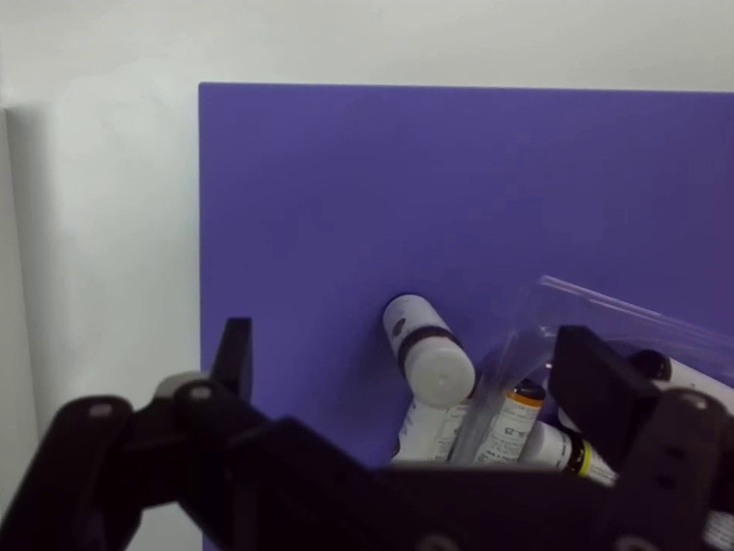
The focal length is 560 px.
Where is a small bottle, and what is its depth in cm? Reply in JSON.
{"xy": [431, 357], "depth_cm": 19.1}
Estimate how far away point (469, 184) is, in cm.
25.3
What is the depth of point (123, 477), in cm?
10.3
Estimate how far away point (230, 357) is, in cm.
13.3
